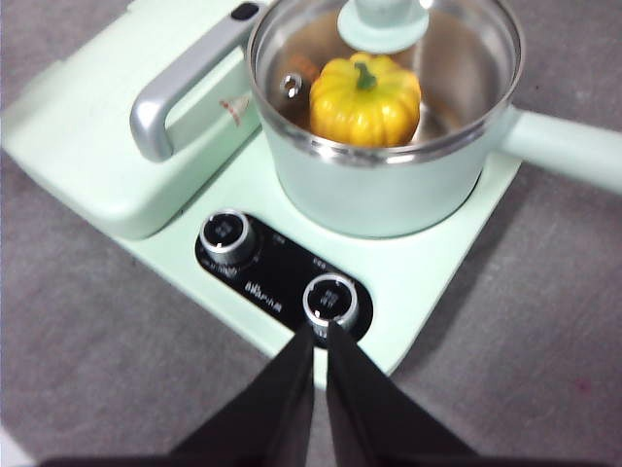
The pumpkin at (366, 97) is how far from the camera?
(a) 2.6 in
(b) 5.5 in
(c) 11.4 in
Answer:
c
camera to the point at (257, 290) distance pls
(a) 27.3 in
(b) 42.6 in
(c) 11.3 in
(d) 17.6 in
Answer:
c
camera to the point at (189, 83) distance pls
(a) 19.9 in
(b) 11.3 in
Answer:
b
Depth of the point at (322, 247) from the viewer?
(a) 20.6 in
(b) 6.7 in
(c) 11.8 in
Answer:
c
